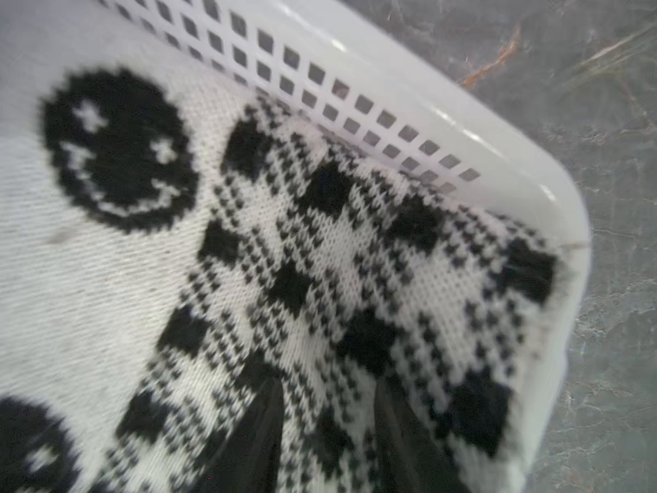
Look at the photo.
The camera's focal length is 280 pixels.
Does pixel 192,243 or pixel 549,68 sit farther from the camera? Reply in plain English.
In this photo, of pixel 192,243 and pixel 549,68, the more distant one is pixel 549,68.

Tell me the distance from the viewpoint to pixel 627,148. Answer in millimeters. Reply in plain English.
Along the camera's viewing axis, pixel 627,148 is 247 millimetres out.

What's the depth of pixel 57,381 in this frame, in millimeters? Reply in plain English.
Pixel 57,381 is at a depth of 121 millimetres.

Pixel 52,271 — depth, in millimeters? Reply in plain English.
Pixel 52,271 appears at a camera distance of 117 millimetres.

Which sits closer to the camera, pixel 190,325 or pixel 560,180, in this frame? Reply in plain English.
Between pixel 190,325 and pixel 560,180, the one closer to the camera is pixel 560,180.

